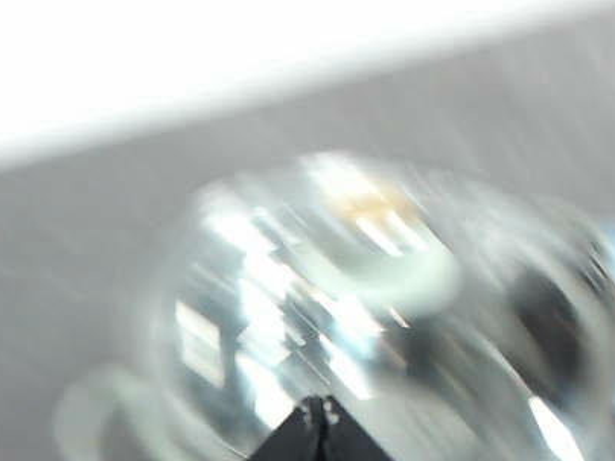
> Which one is closer to the lens, the spot at pixel column 162, row 22 or the spot at pixel column 379, row 440, in this image?
The spot at pixel column 379, row 440
> Estimate the camera's range to the spot at pixel column 612, row 332. (Unit: centimetres)
Roughly 34.9 cm
> From this vantage point, how far off is the spot at pixel column 19, row 448, in centimetres?
Roughly 45.9 cm
> Now find how far the spot at pixel column 162, row 22 is from the spot at pixel column 379, row 440. (Unit: centimetres)
Roughly 57.5 cm
> So how far away from us is the spot at pixel column 556, row 288 in this picture, in centimetres?
Roughly 38.0 cm
